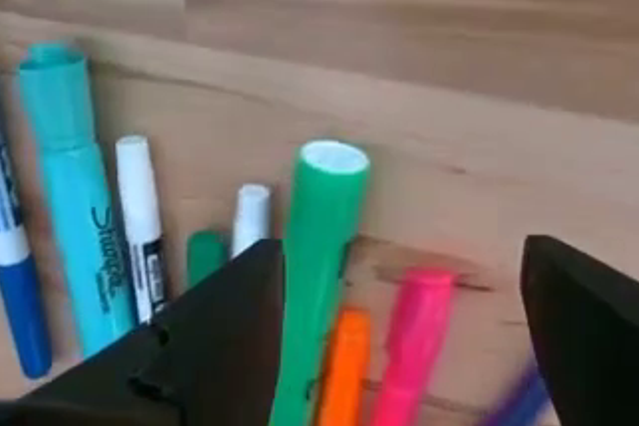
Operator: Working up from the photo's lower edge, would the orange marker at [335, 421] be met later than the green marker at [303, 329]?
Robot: No.
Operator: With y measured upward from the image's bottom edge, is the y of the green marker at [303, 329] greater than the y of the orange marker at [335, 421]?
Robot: Yes.
